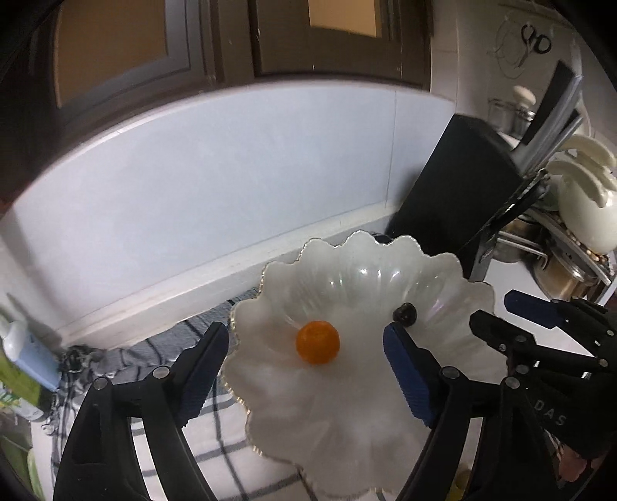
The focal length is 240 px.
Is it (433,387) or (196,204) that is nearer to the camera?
(433,387)

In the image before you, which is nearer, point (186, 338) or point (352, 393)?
point (352, 393)

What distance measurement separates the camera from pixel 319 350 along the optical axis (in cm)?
21.8

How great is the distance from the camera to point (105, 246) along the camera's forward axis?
194mm

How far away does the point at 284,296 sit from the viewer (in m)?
0.26

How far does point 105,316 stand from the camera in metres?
0.23

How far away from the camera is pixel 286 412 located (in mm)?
181

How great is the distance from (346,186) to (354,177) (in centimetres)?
1.8

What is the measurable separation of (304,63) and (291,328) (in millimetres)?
338

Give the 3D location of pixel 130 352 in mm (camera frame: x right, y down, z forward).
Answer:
(-230, 118, 231)

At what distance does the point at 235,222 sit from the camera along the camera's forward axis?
26.9 centimetres

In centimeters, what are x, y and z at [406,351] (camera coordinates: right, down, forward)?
(4.1, 3.6, 8.5)

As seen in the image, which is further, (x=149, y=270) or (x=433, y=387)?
(x=149, y=270)

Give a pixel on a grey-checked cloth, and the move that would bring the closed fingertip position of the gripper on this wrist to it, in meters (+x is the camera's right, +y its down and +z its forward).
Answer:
(201, 428), offset (-0.108, 0.137, 0.052)

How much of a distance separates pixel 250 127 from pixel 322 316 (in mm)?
224

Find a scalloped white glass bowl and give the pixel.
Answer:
(386, 443)

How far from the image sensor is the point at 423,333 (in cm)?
24.4

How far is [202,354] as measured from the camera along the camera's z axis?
0.08m

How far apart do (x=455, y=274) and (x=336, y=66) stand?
327mm
